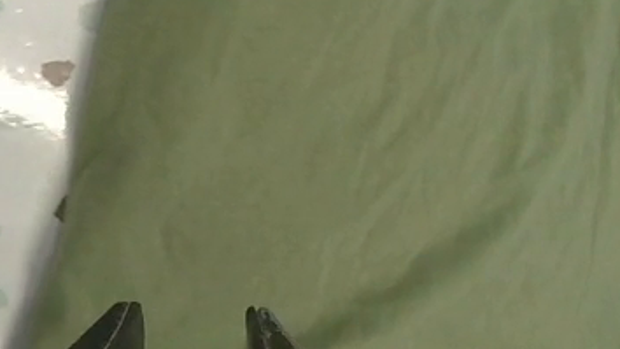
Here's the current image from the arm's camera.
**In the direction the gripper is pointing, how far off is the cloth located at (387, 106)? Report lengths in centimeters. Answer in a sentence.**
The approach-axis offset between the TCP and the cloth located at (387, 106) is 16cm.

